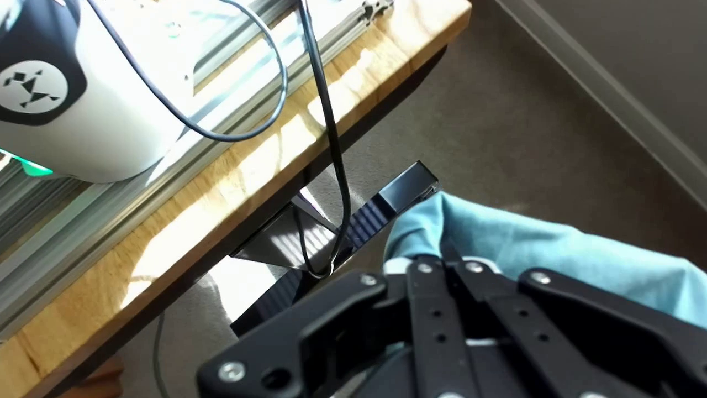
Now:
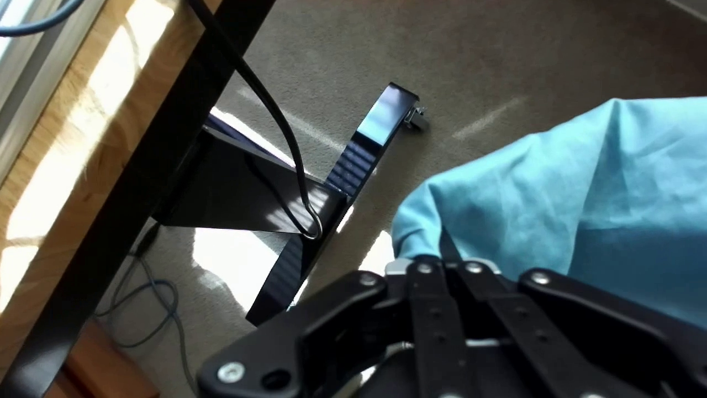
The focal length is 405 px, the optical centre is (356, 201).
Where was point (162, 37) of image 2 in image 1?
[303, 153]
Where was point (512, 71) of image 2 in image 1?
[521, 180]
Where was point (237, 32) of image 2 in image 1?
[342, 146]
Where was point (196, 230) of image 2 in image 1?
hidden
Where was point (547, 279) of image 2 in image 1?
on the gripper
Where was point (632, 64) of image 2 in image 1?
[619, 207]
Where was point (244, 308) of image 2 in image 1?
[227, 314]
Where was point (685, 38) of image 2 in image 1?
[667, 200]
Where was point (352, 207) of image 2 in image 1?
[353, 255]
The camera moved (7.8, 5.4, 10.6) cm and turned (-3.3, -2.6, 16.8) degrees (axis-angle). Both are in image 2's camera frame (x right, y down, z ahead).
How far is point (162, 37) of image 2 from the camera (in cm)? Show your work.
Match in image 1: (303, 153)
Lens distortion: small
With the camera's turn undone = (303, 153) rotated by (3.3, 2.6, -16.8) degrees = (306, 145)
Shift in x = 306 − 162 = 144 px
Pixels from centre = 306 − 356 = -50 px
Depth = (focal length × move right − pixels from centre × move ahead) ÷ shift = (405 × 7.8 − (-50) × 10.6) ÷ 144 = (3159 − (-530)) ÷ 144 = 3689 ÷ 144 = 25.6 cm
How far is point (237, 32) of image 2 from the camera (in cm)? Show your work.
Match in image 1: (342, 146)
Lens distortion: small
With the camera's turn undone = (342, 146) rotated by (3.3, 2.6, -16.8) degrees = (341, 126)
Shift in x = 341 − 237 = 104 px
Pixels from centre = 341 − 356 = -15 px
Depth = (focal length × move right − pixels from centre × move ahead) ÷ shift = (405 × 7.8 − (-15) × 10.6) ÷ 104 = (3159 − (-159)) ÷ 104 = 3318 ÷ 104 = 31.9 cm
